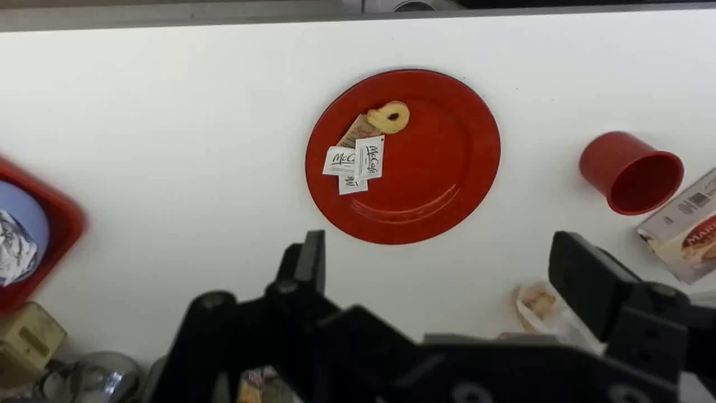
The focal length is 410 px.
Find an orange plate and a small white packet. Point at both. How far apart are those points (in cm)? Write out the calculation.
Orange plate: at (441, 155), depth: about 56.9 cm
Small white packet: at (369, 146), depth: about 55.1 cm
Difference across the image: about 10.0 cm
Depth difference = 56.9 - 55.1 = 1.8 cm
Distance = sqrt(difference across the image^2 + depth difference^2) = sqrt(10.0^2 + 1.8^2) = 10.2 cm
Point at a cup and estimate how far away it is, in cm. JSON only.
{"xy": [622, 157], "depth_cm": 52.1}
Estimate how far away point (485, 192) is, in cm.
58.7
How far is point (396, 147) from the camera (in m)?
0.56
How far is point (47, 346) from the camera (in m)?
0.68
